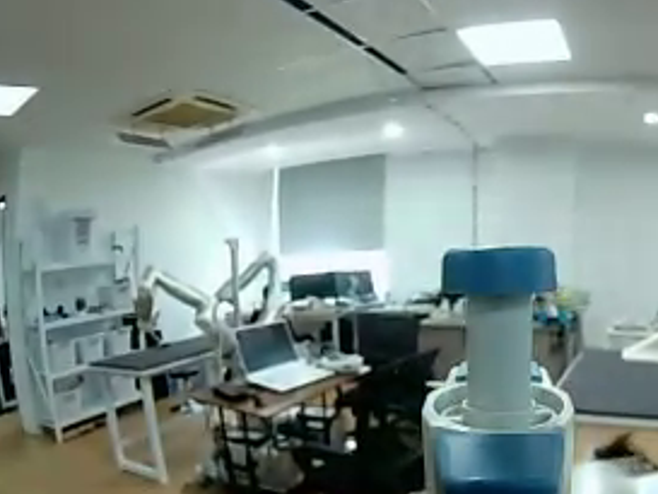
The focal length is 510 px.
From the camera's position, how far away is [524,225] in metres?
4.965

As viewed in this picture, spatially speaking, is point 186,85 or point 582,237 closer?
point 186,85

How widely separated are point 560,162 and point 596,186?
447mm

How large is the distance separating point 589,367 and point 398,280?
368.4cm

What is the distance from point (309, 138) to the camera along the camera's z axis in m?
5.021

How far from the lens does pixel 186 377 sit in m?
5.070

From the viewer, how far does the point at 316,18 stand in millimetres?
2684

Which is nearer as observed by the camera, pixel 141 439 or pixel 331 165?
pixel 141 439

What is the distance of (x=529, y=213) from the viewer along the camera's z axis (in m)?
4.940

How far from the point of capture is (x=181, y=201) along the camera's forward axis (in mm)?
5784

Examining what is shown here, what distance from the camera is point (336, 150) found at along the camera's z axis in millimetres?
5628

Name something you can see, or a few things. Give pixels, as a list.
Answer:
- pipette (495,483)

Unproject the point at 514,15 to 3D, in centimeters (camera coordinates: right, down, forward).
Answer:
(89.2, -132.0, 250.1)

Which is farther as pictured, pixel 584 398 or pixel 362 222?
pixel 362 222

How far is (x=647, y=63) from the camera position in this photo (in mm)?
2785

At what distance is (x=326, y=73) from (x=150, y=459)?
117.00 inches

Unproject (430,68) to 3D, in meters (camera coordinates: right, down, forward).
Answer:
(0.626, -1.278, 3.444)

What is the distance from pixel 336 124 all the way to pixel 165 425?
9.765 feet
